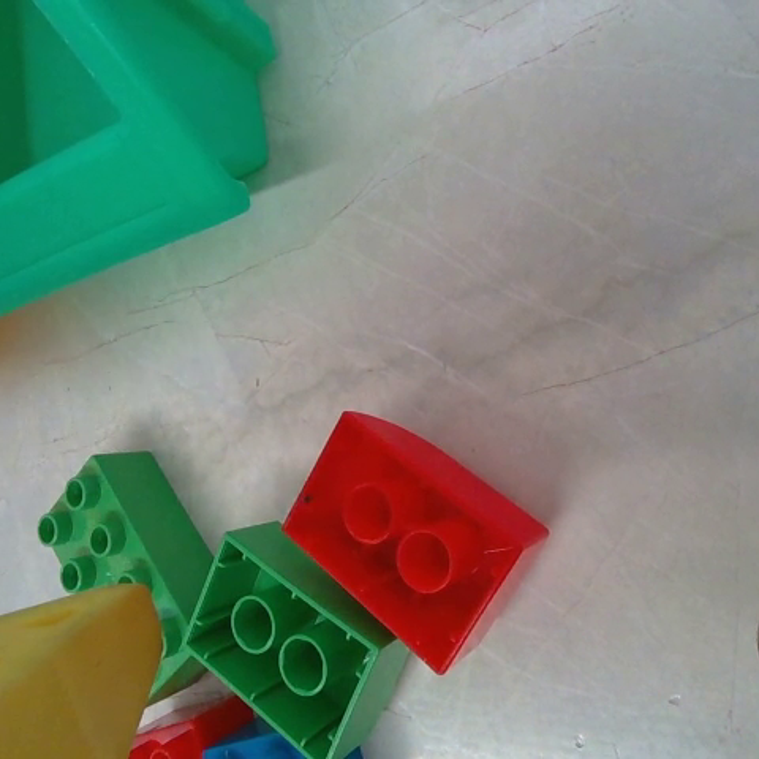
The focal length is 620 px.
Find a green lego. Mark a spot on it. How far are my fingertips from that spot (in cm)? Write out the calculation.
Where the fingertips would meet: at (458, 616), depth ≈ 9.3 cm
Green lego: at (277, 631), depth ≈ 14.0 cm
Forward = object depth − fingertip depth = 14.0 − 9.3 = 4.7 cm
Right of the fingertips ≈ -4.0 cm
Down from the fingertips ≈ 2.2 cm
Straight-line distance = √(forward² + right² + down²) = √(4.7² + (-4.0)² + 2.2²) = 6.6 cm
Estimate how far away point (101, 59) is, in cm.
12.1
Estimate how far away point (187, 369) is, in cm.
18.7
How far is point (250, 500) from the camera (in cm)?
17.4
